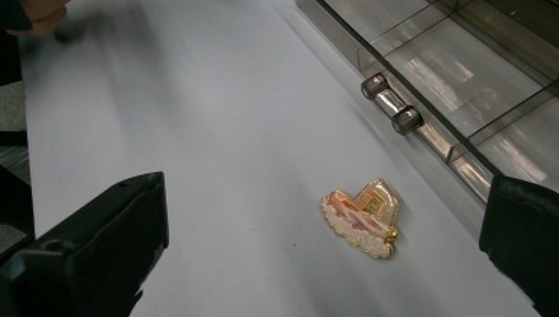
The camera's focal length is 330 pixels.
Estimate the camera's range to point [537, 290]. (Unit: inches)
Approximately 2.8 in.
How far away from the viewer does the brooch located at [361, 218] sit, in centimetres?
Approximately 14.5 cm.
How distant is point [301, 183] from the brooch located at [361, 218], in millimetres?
Approximately 37 mm.
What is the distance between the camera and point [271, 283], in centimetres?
Approximately 15.0 cm.
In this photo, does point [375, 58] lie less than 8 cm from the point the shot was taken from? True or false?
False.
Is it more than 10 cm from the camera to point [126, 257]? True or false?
False.
